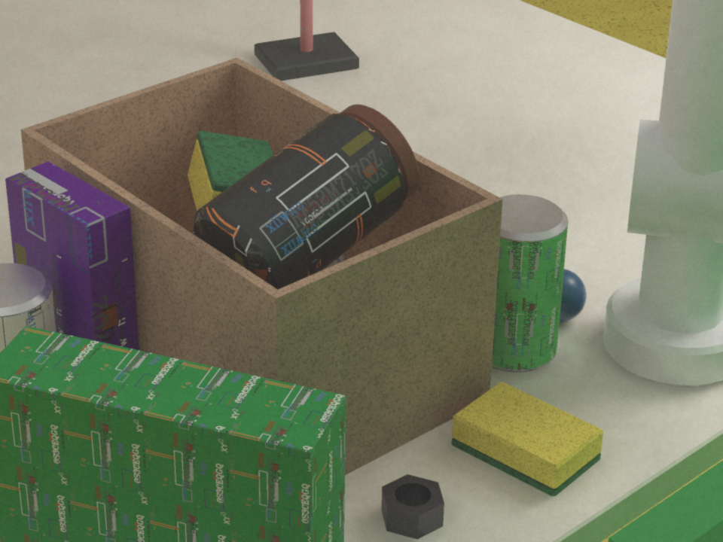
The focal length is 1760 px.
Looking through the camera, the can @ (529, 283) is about 129 centimetres away.
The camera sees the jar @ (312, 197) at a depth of 116 centimetres.
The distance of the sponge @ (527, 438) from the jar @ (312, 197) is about 23 centimetres.
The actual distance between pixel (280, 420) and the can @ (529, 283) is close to 33 centimetres.
